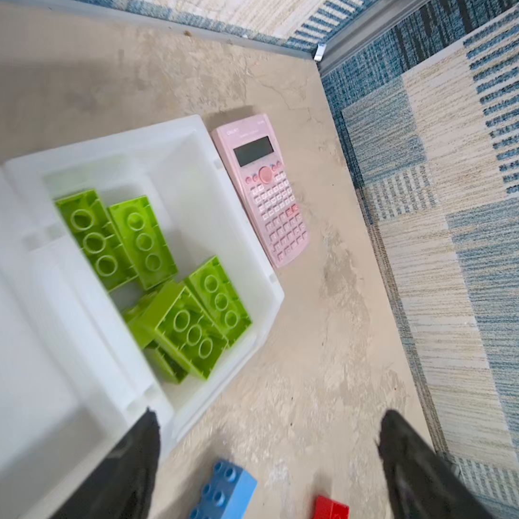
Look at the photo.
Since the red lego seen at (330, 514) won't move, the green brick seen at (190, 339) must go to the right in the image to meet it.
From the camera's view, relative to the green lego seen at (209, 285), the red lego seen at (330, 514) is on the right.
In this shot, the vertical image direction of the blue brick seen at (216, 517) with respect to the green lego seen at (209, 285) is down.
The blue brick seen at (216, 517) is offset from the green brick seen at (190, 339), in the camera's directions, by 1.6 cm right, 12.5 cm down and 1.1 cm forward.
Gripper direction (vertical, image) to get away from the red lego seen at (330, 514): up.
